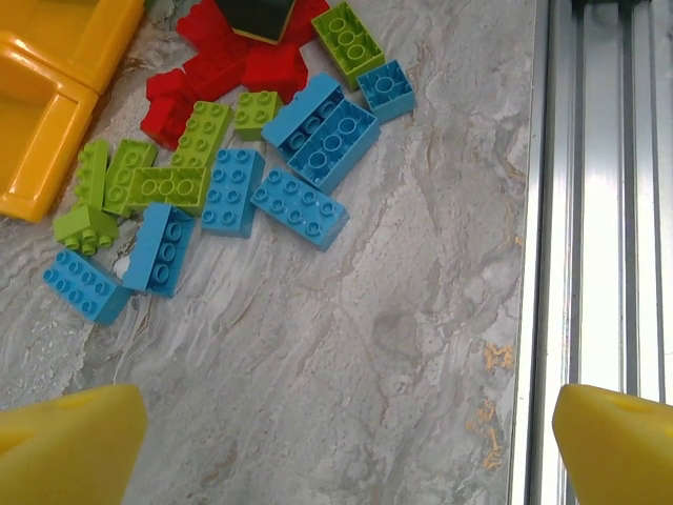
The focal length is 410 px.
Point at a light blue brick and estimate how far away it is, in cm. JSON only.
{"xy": [227, 216], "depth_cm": 29.3}
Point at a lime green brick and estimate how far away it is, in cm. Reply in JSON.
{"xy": [344, 36], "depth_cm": 31.3}
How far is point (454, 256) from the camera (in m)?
0.269
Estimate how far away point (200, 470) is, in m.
0.267
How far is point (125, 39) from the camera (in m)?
0.365
